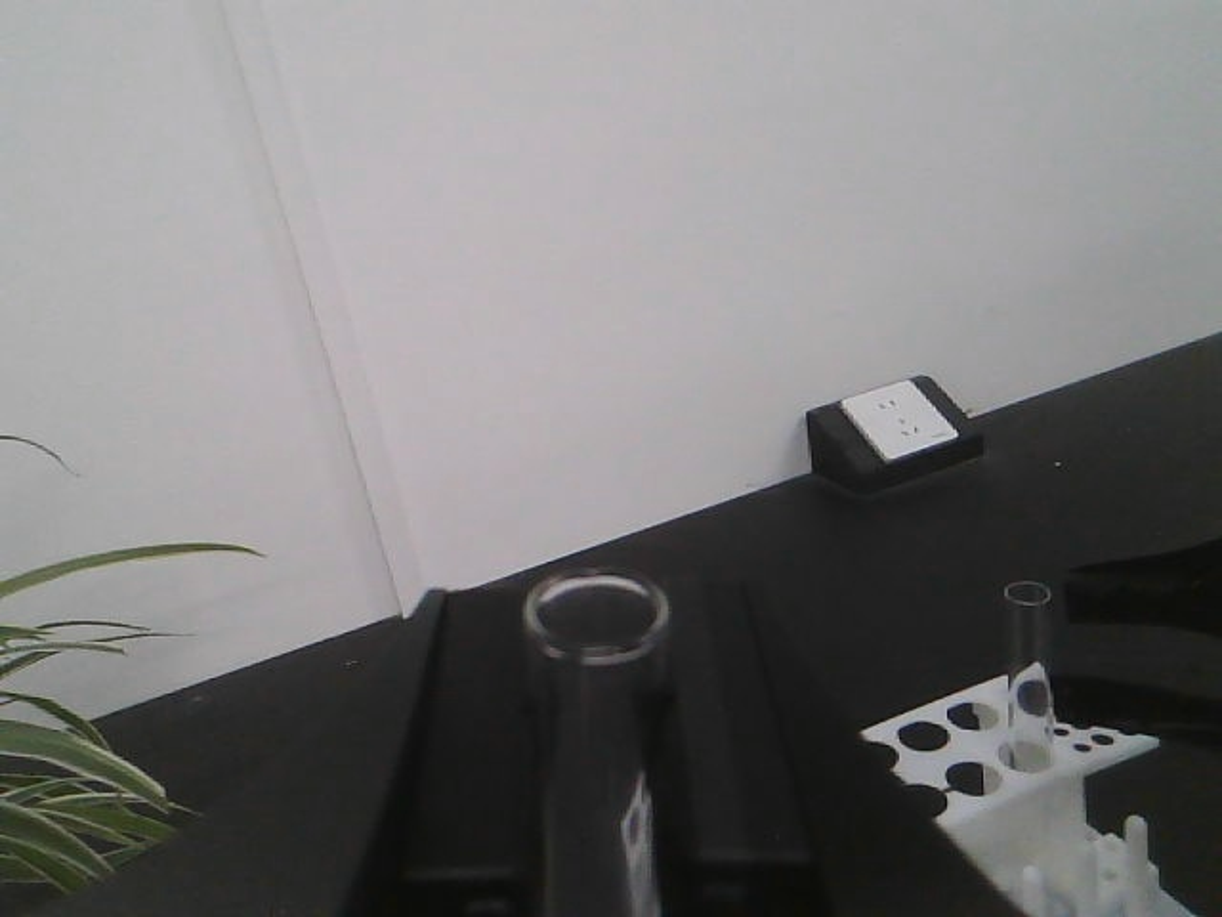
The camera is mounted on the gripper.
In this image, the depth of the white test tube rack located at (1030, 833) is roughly 413 millimeters.
